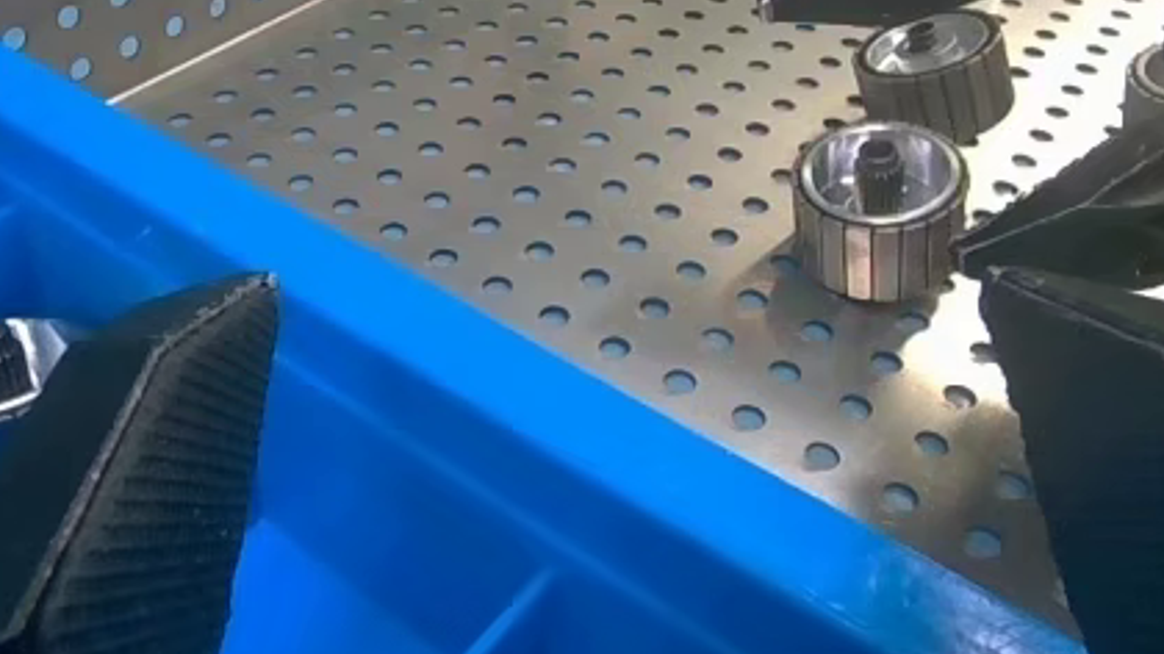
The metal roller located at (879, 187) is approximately 3.3 cm in width.
